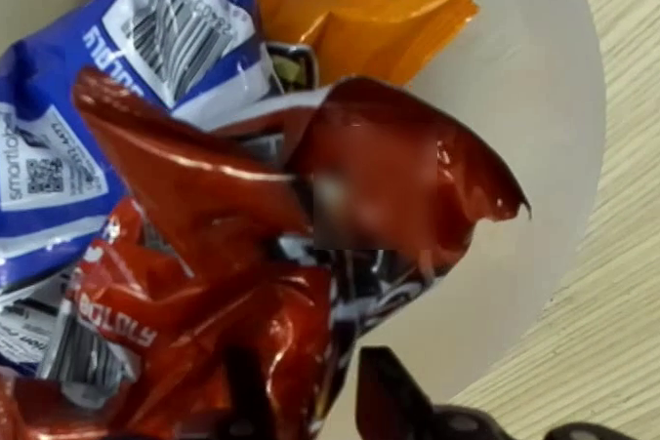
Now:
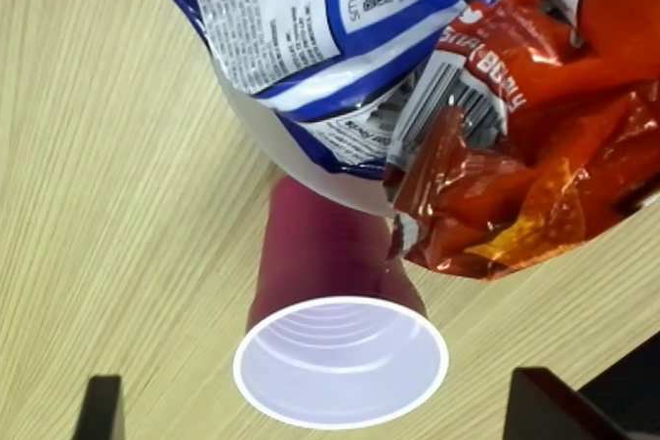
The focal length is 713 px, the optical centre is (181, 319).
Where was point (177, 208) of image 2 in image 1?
out of view
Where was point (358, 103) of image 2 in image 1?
out of view
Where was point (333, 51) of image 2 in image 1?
out of view
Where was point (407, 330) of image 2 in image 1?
out of view
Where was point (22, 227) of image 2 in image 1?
out of view
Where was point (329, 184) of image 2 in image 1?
out of view
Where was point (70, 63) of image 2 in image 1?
out of view
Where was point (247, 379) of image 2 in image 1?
out of view
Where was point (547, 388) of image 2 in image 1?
on the gripper
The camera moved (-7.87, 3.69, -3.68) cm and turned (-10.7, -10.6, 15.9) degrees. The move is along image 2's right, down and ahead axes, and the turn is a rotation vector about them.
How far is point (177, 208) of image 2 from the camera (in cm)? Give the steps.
In image 1: out of view, so can't triangulate
Estimated depth ≈ 40.5 cm
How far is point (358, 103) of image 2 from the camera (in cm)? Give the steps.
In image 1: out of view, so can't triangulate
Estimated depth ≈ 23.7 cm
